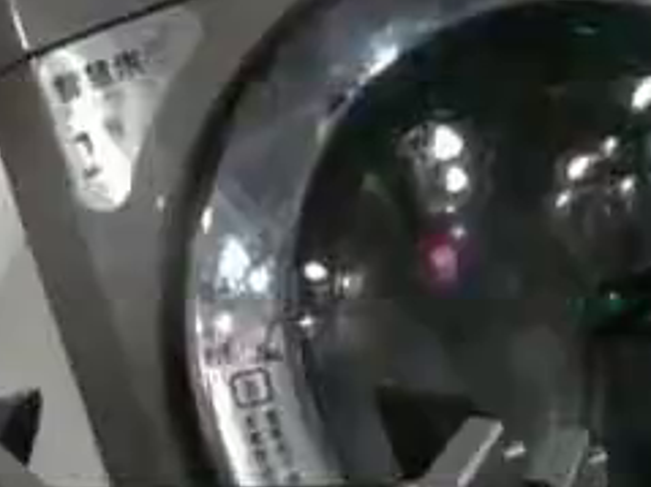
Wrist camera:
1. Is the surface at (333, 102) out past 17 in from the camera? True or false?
True
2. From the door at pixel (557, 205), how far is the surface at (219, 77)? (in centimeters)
Approximately 27.0 cm
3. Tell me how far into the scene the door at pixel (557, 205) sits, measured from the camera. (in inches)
Approximately 27.8 in
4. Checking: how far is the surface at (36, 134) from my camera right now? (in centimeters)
Approximately 62.0 cm
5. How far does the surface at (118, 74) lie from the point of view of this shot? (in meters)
Approximately 0.627 m
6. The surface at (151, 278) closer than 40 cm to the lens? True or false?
False
